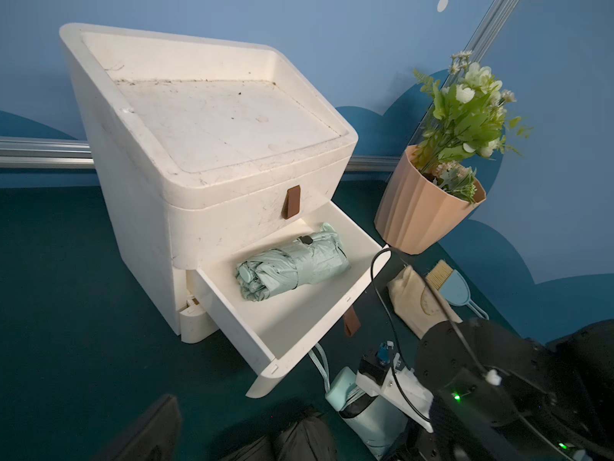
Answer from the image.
Where along the depth axis is the spot at pixel <202, 332>, counting from the camera, in cm?
Maybe 33.8 cm.
Distance of the spot at pixel <312, 443> from the lens, in cm?
Looks like 26.4 cm.
The spot at pixel <180, 377> and the spot at pixel <484, 219>: which of them is farther from the lens?
Looks like the spot at pixel <484, 219>.
Which of the two, the spot at pixel <47, 22> or the spot at pixel <5, 377>, is further from the camera?
The spot at pixel <47, 22> is the more distant one.
